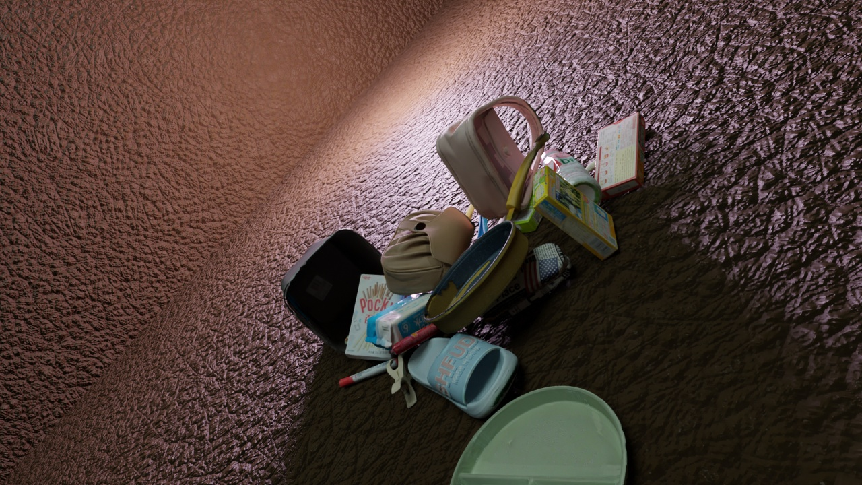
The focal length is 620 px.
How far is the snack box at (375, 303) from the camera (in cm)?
111.3
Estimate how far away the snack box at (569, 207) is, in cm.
89.7
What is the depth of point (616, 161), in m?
1.004
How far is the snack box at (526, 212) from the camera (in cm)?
113.8
